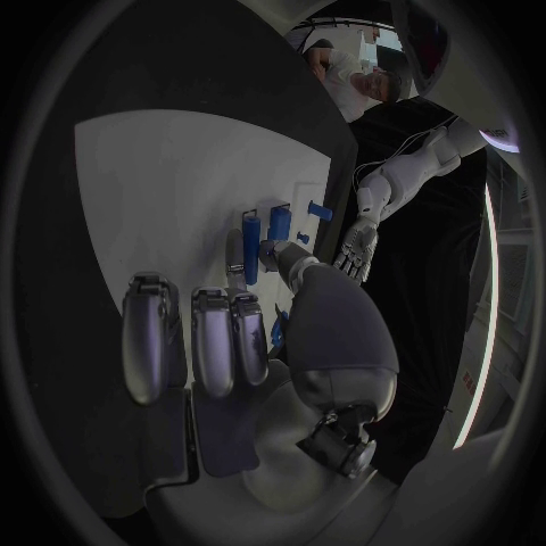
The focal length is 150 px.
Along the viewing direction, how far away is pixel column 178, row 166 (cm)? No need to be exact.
8 cm

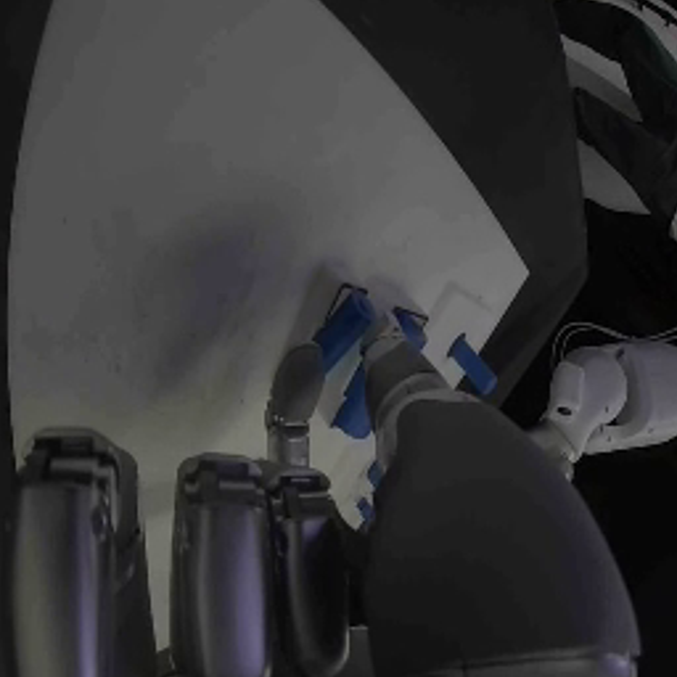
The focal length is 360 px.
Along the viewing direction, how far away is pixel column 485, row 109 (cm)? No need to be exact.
17 cm

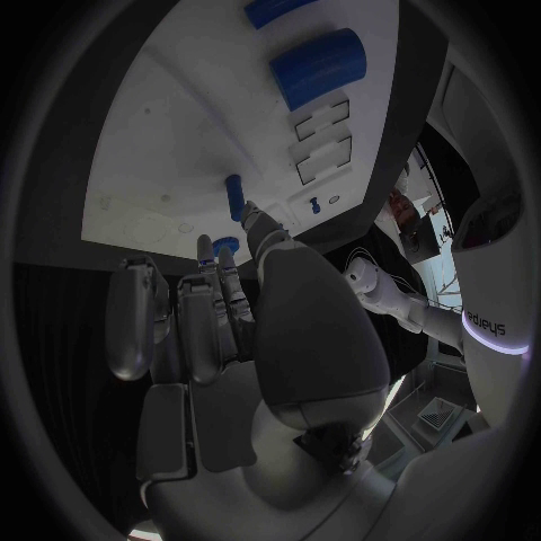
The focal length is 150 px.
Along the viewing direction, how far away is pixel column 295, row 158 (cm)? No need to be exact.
14 cm

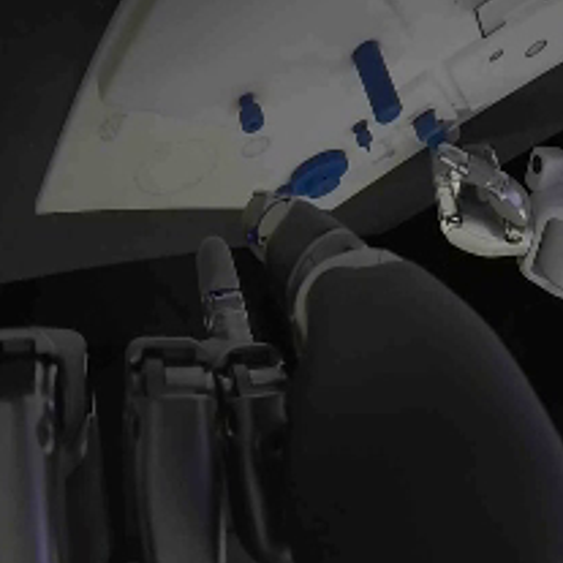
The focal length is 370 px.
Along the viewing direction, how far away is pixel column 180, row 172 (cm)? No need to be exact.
26 cm

